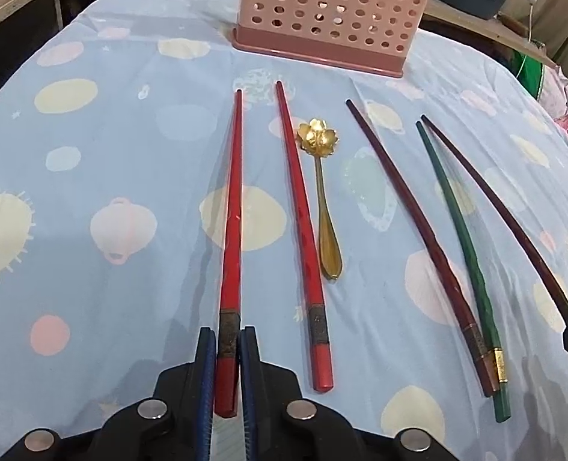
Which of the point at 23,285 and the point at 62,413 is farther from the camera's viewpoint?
the point at 23,285

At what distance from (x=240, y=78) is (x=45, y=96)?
15.9 cm

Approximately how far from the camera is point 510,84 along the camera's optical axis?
1.565 feet

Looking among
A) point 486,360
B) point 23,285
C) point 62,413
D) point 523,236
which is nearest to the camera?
point 62,413

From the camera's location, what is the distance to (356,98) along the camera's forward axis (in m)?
0.301

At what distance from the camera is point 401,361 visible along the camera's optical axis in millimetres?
163

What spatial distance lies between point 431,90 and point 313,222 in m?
0.255

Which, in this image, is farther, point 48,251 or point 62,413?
point 48,251

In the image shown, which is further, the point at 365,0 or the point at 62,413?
the point at 365,0

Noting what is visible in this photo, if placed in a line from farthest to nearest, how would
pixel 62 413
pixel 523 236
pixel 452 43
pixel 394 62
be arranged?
pixel 452 43
pixel 394 62
pixel 523 236
pixel 62 413

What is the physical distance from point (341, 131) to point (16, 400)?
0.853 ft

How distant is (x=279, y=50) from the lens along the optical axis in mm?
332

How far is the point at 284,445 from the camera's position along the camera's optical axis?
68 millimetres

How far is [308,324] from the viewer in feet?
0.545

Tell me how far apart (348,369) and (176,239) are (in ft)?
0.342

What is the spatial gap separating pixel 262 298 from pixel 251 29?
26.9 centimetres

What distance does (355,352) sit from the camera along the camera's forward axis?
162 millimetres

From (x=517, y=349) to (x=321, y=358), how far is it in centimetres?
12.7

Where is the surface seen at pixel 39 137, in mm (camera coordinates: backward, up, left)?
(-206, 66, 163)

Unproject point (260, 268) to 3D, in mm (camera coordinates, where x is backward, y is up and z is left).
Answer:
(-179, -19, 11)

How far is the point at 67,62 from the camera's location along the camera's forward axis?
267 millimetres

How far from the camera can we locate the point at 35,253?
155 millimetres

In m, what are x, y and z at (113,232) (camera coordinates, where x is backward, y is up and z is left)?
(-0.174, 0.000, 0.086)
